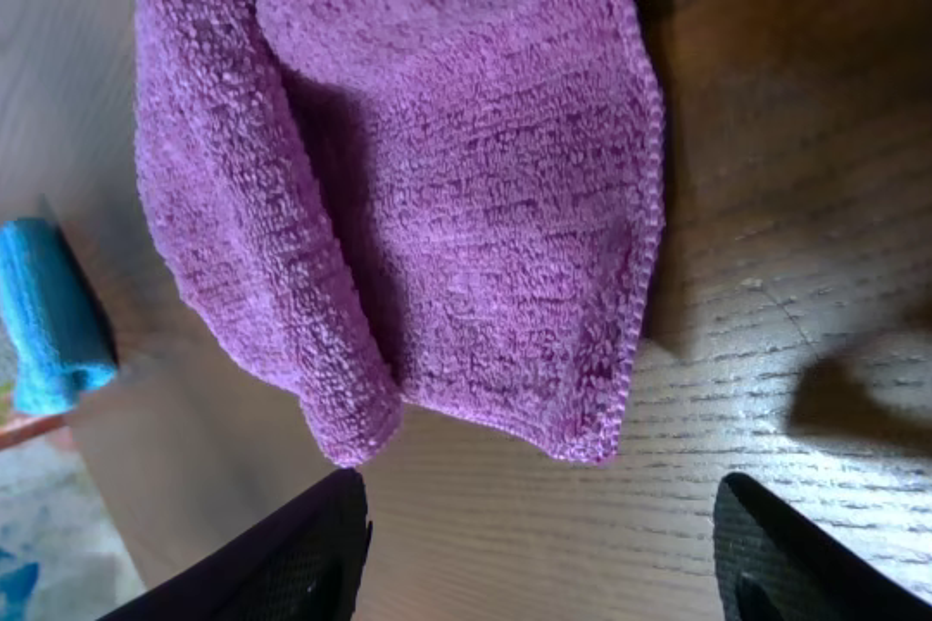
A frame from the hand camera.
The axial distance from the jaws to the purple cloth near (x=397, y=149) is 7.3 cm.
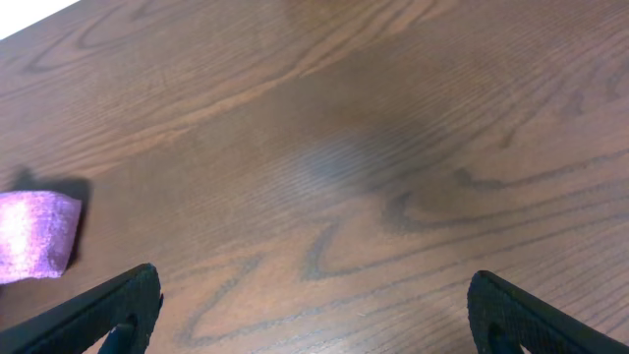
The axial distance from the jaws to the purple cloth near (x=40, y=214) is 22.1 cm.
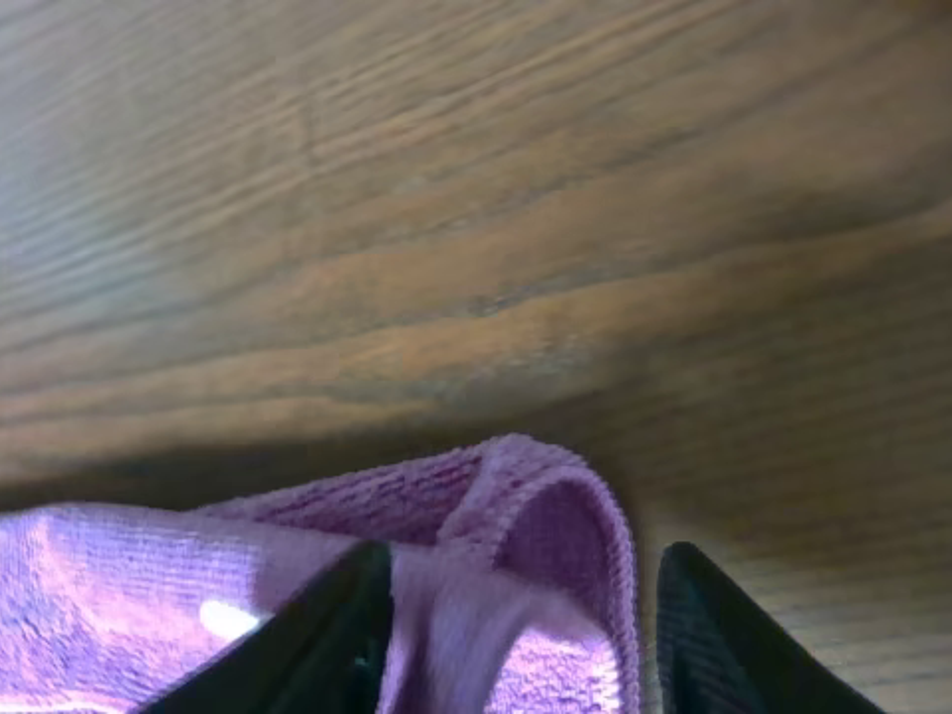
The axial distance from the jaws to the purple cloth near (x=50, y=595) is 5.0 cm.
